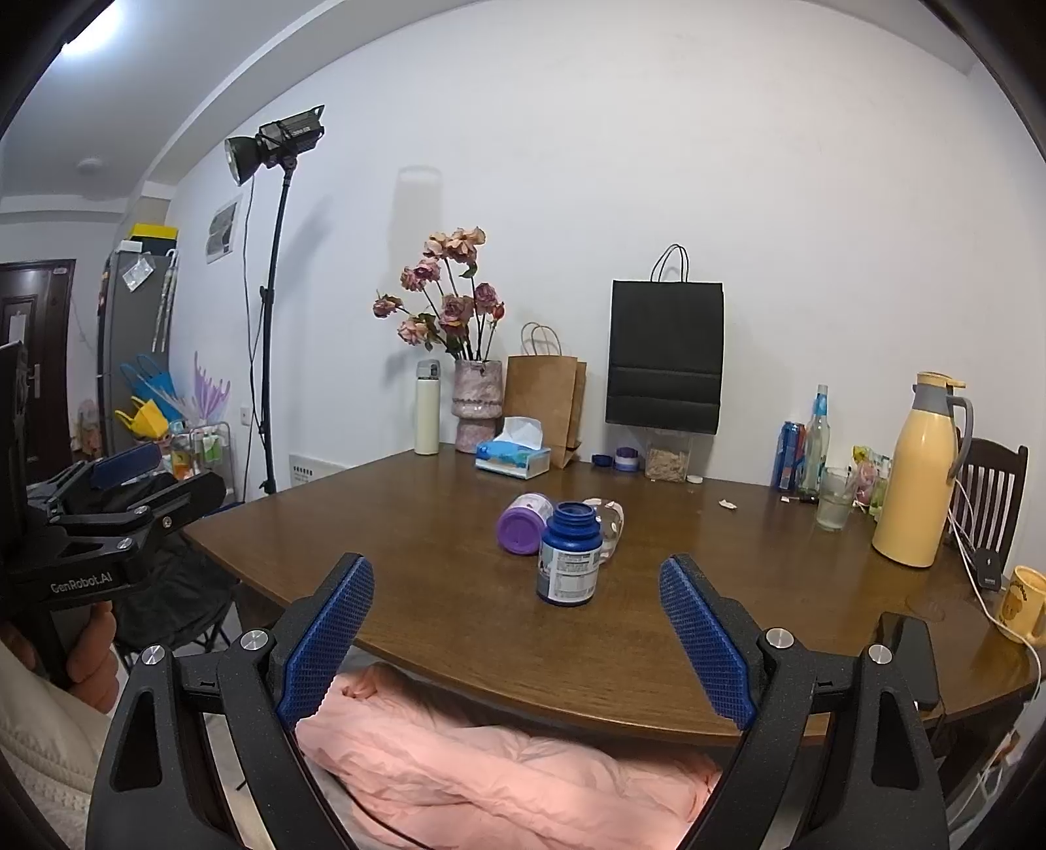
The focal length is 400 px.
Operator: Considering only the pink vase and the blue bottle located at (x=568, y=559), is the pink vase in the background or the foreground?
Robot: the background
Operator: Which direction should the purple bottle located at (x=521, y=526) be pushed, toward the camera or away from the camera, so it ends up the same distance from the lens as the pink vase?
Robot: away from the camera
